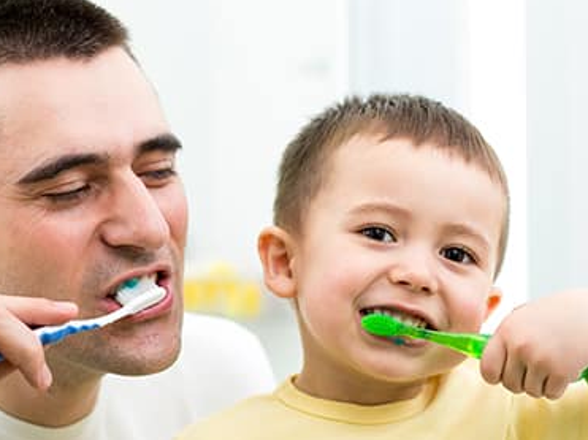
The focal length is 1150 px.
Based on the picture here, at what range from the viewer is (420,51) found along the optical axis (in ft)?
5.58

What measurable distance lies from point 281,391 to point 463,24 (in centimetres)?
76

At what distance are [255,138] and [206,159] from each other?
0.12 meters

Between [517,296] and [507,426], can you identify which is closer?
[507,426]

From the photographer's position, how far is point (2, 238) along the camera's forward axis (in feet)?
3.67

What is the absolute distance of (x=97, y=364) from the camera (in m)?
1.10

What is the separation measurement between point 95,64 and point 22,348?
1.26ft

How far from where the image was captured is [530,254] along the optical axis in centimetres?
143

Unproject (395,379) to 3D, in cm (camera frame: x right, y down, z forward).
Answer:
(8, 13, 96)

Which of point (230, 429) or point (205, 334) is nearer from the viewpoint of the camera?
point (230, 429)

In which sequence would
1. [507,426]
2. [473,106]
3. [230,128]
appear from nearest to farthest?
[507,426], [473,106], [230,128]

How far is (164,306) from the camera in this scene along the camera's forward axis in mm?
1105

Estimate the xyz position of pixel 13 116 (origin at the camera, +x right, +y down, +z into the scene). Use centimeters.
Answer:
(-28, -10, 112)

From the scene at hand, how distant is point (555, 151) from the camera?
1.41m

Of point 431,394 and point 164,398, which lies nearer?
point 431,394

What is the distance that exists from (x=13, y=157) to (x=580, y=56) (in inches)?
27.2

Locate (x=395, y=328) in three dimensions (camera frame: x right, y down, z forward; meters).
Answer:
(0.08, 0.09, 0.94)

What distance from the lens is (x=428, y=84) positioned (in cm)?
167

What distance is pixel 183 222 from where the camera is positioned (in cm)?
117

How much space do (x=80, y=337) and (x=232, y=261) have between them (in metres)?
1.41

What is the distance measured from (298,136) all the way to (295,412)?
0.86 feet

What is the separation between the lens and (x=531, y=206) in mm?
1423

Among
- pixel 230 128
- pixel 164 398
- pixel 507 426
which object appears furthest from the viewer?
pixel 230 128
